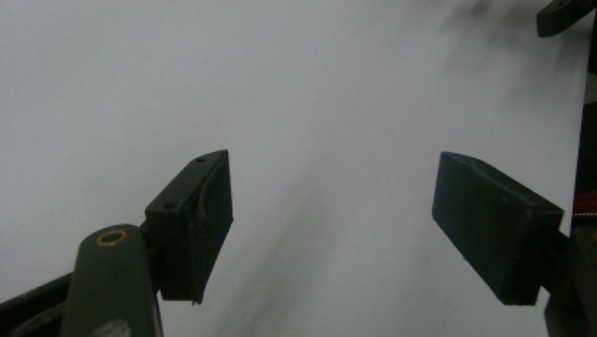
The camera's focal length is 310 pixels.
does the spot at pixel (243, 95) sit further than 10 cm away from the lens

yes

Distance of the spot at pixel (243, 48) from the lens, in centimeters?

22.7 cm or so.

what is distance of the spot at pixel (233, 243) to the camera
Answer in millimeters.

It's about 155 mm away.

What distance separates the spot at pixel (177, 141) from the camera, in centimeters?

18.1 cm from the camera.

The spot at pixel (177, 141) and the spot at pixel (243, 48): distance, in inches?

3.6 in or so.

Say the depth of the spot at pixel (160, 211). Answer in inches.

The camera is 2.6 in from the spot at pixel (160, 211).

